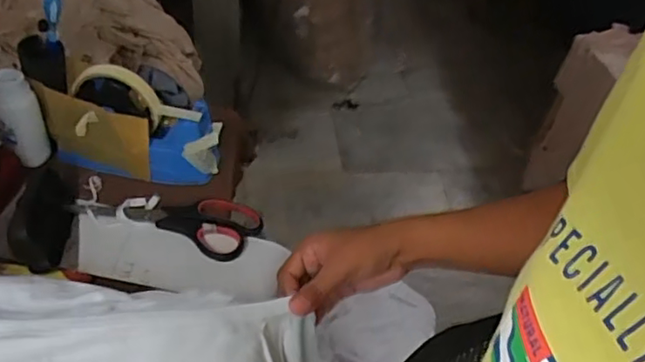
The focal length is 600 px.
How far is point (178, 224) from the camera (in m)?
0.586
